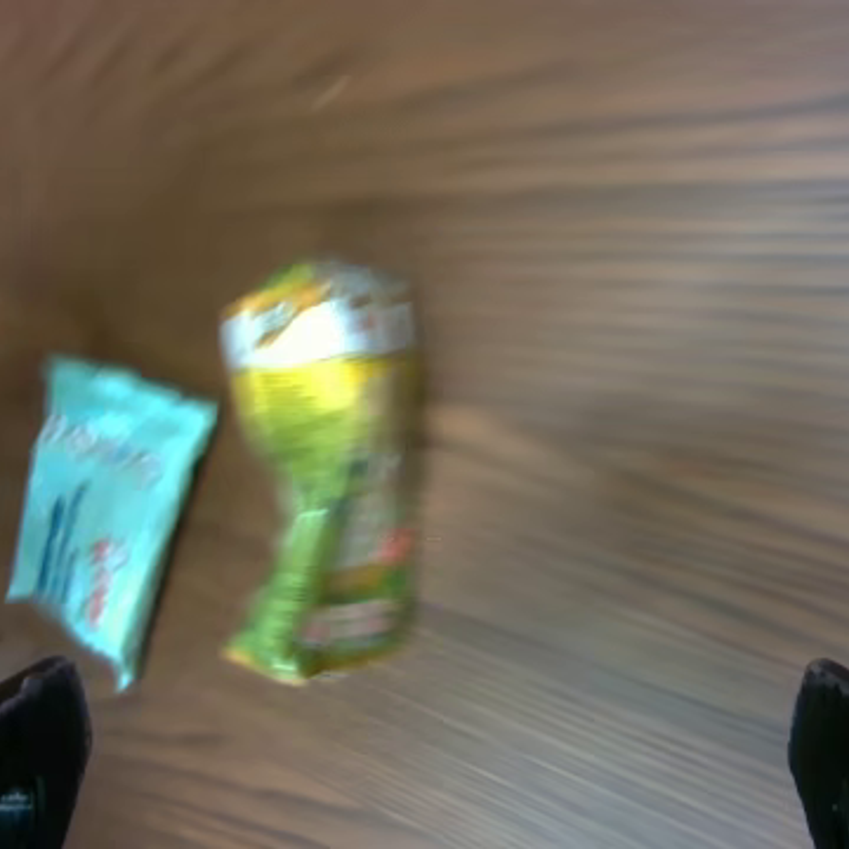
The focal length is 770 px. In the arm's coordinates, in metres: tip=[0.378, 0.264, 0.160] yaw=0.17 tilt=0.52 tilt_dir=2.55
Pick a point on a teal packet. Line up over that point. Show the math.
Teal packet: pixel (121, 444)
Where the gripper would land: (638, 492)
Offset right in the picture ≈ -0.204 m
Offset up in the picture ≈ 0.008 m
Picture right, in the arm's axes = (cos(yaw), sin(yaw)) = (cos(0.17), sin(0.17)) = (0.986, 0.169)
Picture up, in the arm's axes = (-sin(yaw), cos(yaw)) = (-0.169, 0.986)
Move = offset right · picture right + offset up · picture up = -0.204 · (0.986, 0.169) + 0.008 · (-0.169, 0.986) = (-0.202, -0.027) m
Target = tip + move = (0.378, 0.264) + (-0.202, -0.027) = (0.176, 0.237) m
Length of the move = √((-0.202)² + (-0.027)²) = 0.204 m
Lined up already (within 0.02 m)? 0.204 ≥ 0.02, so no
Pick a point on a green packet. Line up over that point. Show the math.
Green packet: pixel (319, 345)
Where the gripper would land: (638, 492)
Offset right in the picture ≈ -0.087 m
Offset up in the picture ≈ 0.046 m
Picture right, in the arm's axes = (cos(yaw), sin(yaw)) = (cos(0.17), sin(0.17)) = (0.986, 0.169)
Picture up, in the arm's axes = (-sin(yaw), cos(yaw)) = (-0.169, 0.986)
Move = offset right · picture right + offset up · picture up = -0.087 · (0.986, 0.169) + 0.046 · (-0.169, 0.986) = (-0.094, 0.031) m
Target = tip + move = (0.378, 0.264) + (-0.094, 0.031) = (0.284, 0.295) m
Length of the move = √((-0.094)² + 0.031²) = 0.099 m
Lined up already (within 0.02 m)? 0.099 ≥ 0.02, so no
